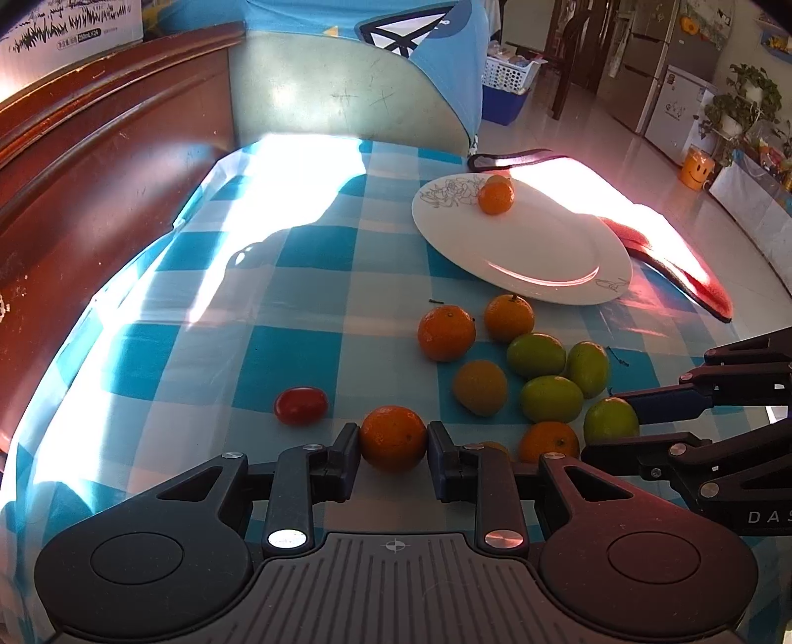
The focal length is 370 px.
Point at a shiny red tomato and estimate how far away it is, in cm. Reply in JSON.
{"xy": [301, 405], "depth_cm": 17.4}
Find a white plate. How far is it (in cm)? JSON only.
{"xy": [545, 251], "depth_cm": 29.1}
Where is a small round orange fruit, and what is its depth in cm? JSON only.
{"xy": [545, 437], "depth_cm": 16.2}
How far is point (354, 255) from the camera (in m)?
0.269
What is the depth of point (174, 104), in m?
0.242
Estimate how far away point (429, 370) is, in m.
0.209
